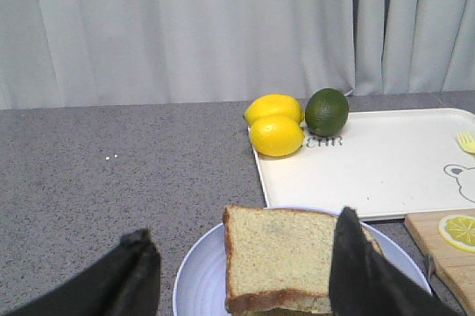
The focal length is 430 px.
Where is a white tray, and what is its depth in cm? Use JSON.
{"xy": [396, 163], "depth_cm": 60.6}
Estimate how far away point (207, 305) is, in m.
0.39
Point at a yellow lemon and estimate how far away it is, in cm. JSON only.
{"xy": [277, 136], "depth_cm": 58.5}
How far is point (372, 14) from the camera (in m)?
0.73
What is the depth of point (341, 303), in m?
0.11
